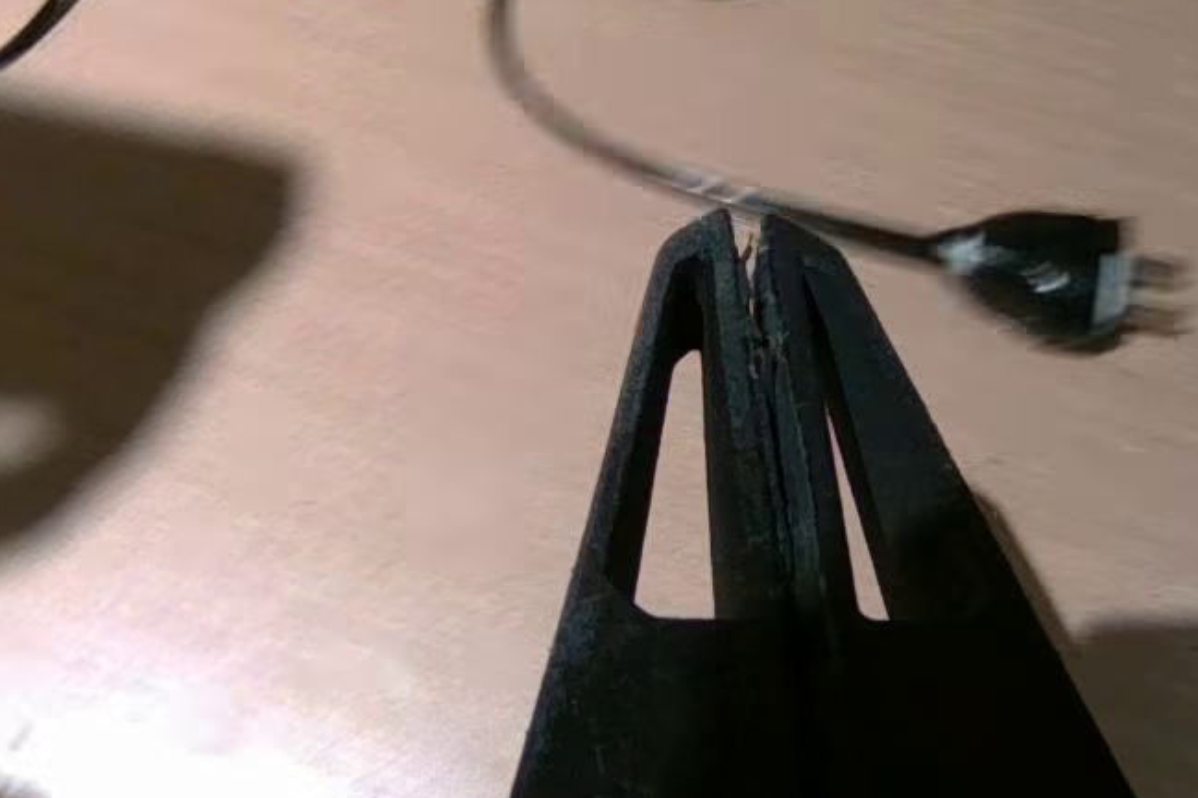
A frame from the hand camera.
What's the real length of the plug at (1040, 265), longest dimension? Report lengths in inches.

2.4 inches.

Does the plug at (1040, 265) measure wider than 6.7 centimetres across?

No.

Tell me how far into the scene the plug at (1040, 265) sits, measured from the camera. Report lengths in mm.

298 millimetres.

